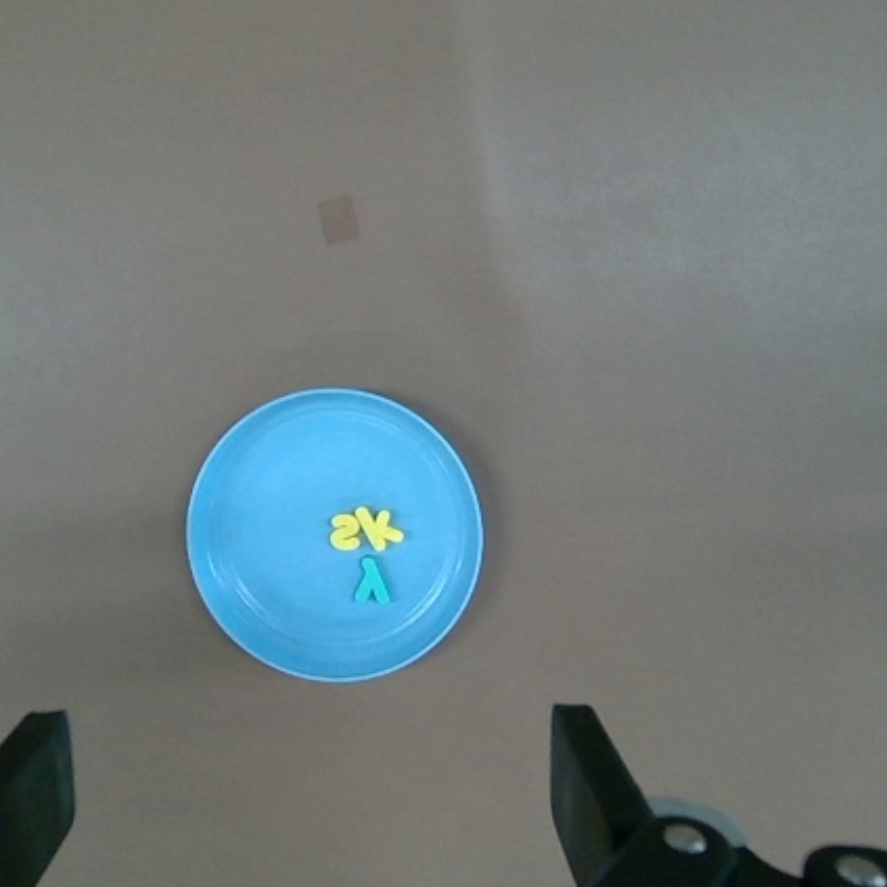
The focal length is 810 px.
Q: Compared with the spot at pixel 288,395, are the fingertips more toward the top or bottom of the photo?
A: The fingertips are nearer the bottom of the photo than the spot at pixel 288,395.
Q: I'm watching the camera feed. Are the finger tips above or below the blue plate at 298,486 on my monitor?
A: In the picture, the finger tips are below the blue plate at 298,486.
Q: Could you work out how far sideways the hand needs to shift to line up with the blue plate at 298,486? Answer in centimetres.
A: Looks like 3.7 centimetres to the left.
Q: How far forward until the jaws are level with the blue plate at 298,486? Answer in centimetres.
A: The blue plate at 298,486 is 39.2 centimetres ahead.
